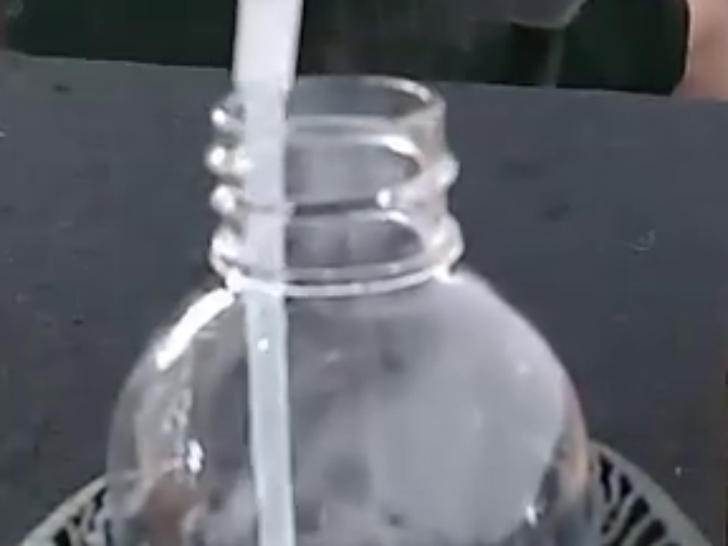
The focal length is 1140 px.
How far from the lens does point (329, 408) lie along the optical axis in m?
0.10

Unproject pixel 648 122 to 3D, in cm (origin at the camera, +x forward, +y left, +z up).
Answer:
(49.4, -12.4, 6.5)

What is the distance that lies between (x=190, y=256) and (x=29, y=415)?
9.2 centimetres

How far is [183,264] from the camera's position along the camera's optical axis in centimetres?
43.1

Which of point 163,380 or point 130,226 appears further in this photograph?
point 130,226

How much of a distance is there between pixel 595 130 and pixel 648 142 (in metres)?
0.02

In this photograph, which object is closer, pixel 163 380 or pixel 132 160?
pixel 163 380

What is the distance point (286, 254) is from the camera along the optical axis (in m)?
0.09

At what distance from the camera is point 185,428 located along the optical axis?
0.328 ft

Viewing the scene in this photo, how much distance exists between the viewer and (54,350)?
397 millimetres

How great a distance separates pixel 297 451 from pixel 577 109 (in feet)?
1.42

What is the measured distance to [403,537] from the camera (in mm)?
98

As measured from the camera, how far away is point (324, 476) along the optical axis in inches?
3.81

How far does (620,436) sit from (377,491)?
261 mm

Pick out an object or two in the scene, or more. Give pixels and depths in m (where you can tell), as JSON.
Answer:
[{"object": "clear bottle", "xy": [382, 410]}, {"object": "dip tube", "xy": [276, 511], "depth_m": 0.097}]

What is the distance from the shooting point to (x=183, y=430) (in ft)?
0.33

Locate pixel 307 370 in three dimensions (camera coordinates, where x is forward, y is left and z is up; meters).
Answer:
(0.096, 0.005, -0.008)
